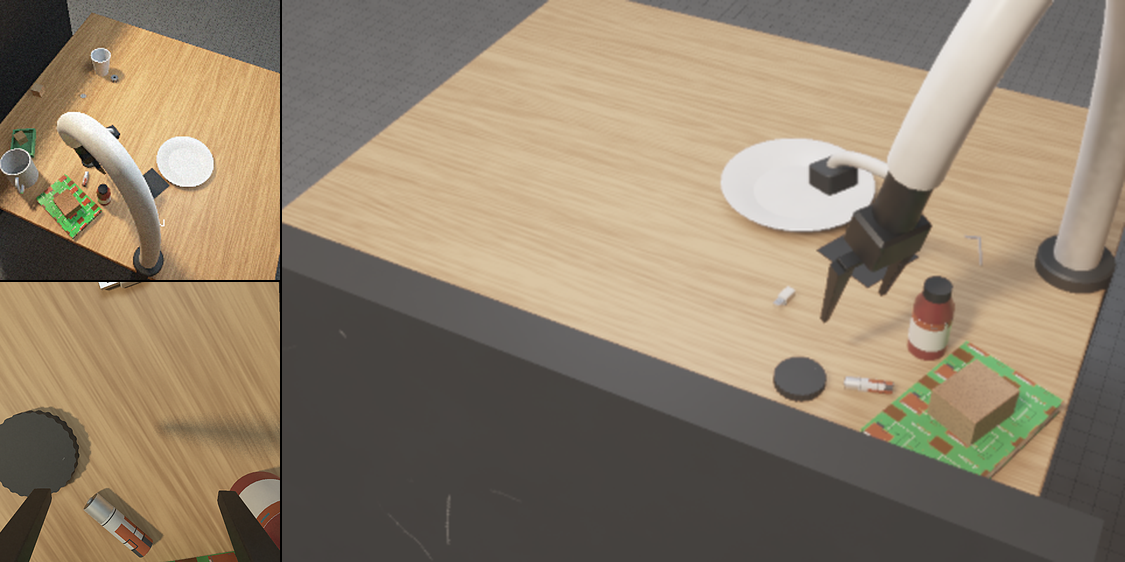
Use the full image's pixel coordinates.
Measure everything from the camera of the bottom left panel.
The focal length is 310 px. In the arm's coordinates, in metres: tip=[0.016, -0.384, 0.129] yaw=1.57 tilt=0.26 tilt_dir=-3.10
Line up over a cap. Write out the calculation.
Cap: at (33, 452)
Where the gripper would land: (136, 450)
Error right in the picture ≈ -0.065 m
Error up in the picture ≈ 0.001 m
Picture right, in the arm's axes = (cos(yaw), sin(yaw)) = (cos(1.57), sin(1.57)) = (0.001, 1.000)
Picture up, in the arm's axes = (-sin(yaw), cos(yaw)) = (-1.000, 0.001)
Move = error right · picture right + error up · picture up = -0.065 · (0.001, 1.000) + 0.001 · (-1.000, 0.001) = (-0.001, -0.065) m
Target = tip + move = (0.016, -0.384) + (-0.001, -0.065) = (0.015, -0.449) m
Distance to move = √((-0.001)² + (-0.065)²) = 0.065 m
Lined up to begin with (within 0.02 m)? 0.065 ≥ 0.02, so no
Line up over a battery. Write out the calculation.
Battery: at (118, 525)
Where the gripper would land: (136, 450)
Error right in the picture ≈ -0.010 m
Error up in the picture ≈ -0.046 m
Picture right, in the arm's axes = (cos(yaw), sin(yaw)) = (cos(1.57), sin(1.57)) = (0.001, 1.000)
Picture up, in the arm's axes = (-sin(yaw), cos(yaw)) = (-1.000, 0.001)
Move = error right · picture right + error up · picture up = -0.010 · (0.001, 1.000) + (-0.046) · (-1.000, 0.001) = (0.046, -0.010) m
Target = tip + move = (0.016, -0.384) + (0.046, -0.010) = (0.062, -0.394) m
Distance to move = √(0.046² + (-0.010)²) = 0.047 m
Lined up to begin with (within 0.02 m)? 0.047 ≥ 0.02, so no
